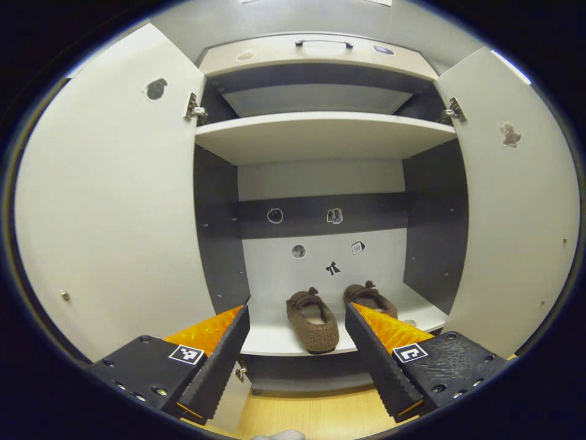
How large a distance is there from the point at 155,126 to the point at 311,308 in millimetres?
463

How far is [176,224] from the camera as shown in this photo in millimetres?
230

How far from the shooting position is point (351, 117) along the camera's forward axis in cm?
25.8

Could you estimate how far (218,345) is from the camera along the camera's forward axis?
0.269 feet

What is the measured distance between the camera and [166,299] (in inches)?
7.10

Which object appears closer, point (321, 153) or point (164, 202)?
point (164, 202)

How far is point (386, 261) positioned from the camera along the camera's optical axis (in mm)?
562

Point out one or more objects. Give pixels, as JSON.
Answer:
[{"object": "handle", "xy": [324, 44]}]

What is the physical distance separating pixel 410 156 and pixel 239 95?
0.498 metres

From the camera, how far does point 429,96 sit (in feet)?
0.882

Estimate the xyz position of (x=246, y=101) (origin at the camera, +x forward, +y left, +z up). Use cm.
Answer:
(41.3, 12.5, 34.9)

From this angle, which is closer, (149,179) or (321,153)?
(149,179)

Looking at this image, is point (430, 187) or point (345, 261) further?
point (345, 261)

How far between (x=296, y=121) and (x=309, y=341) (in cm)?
42.8

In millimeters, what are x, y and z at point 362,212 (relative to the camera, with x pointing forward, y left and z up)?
(559, -210, 24)

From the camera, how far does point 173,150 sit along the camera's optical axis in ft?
0.713

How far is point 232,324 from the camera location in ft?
0.362

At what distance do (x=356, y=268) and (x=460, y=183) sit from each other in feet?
1.353
